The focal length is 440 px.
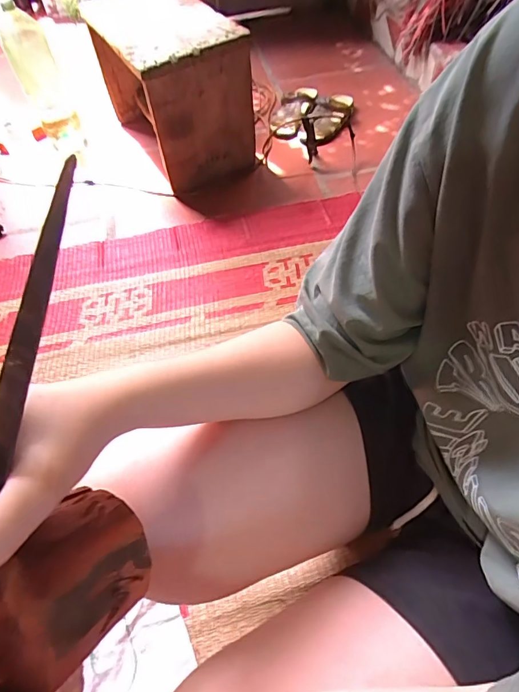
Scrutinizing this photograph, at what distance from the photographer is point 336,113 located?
1.20m

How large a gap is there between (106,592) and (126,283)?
74.1 cm

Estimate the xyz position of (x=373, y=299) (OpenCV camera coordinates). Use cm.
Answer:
(7.8, -3.2, 30.1)

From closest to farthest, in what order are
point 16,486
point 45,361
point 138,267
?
1. point 16,486
2. point 45,361
3. point 138,267

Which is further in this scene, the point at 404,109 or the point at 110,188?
the point at 404,109

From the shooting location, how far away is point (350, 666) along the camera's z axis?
11.33 inches

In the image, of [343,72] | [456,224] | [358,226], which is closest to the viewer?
[456,224]

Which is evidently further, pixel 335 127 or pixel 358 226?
pixel 335 127

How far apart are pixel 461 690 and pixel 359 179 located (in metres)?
1.04

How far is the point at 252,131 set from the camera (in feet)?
3.51

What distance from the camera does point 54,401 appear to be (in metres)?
0.20

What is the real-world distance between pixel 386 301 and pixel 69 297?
73.8 centimetres

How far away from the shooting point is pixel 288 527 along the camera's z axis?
34.2cm

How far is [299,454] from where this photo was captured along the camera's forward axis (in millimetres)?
357

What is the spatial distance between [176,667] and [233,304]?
57.1 cm

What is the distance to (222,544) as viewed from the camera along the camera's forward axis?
0.31m

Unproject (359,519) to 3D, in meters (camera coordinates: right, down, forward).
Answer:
(0.087, 0.152, 0.385)

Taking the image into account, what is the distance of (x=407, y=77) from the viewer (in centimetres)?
138.9

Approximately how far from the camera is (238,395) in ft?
1.01

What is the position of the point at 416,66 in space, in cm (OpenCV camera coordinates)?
(48.5, -86.5, 134.2)

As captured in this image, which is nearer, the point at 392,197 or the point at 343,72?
the point at 392,197

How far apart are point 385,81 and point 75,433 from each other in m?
1.59

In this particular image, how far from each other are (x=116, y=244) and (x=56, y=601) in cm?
86.0
